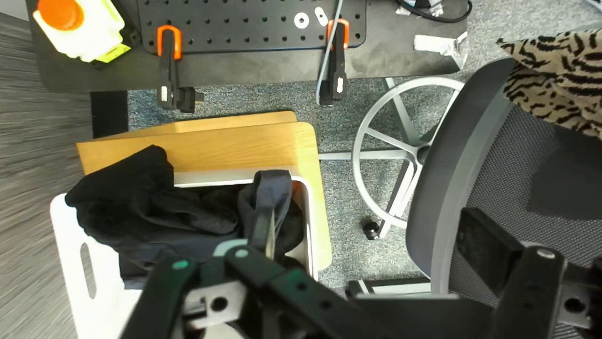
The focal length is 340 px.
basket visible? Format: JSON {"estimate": true}
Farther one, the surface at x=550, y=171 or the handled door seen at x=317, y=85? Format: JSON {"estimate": null}
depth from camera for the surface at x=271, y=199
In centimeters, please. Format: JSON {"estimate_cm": 50.5}
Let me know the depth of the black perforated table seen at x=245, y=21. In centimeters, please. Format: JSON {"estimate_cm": 46.8}
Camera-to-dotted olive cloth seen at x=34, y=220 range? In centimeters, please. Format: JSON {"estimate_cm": null}
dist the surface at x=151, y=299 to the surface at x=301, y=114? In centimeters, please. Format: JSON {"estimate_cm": 127.7}
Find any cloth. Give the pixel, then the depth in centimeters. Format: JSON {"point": [150, 221], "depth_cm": 45.0}
